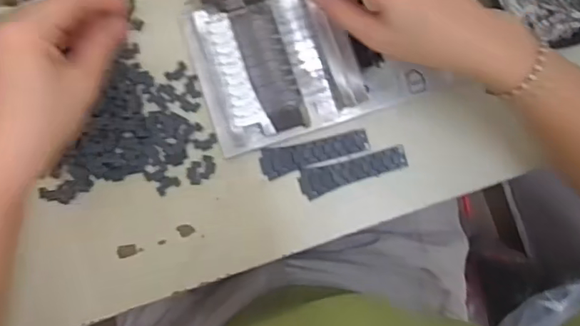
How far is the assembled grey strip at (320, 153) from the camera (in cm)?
43.4
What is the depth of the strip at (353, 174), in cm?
43.2
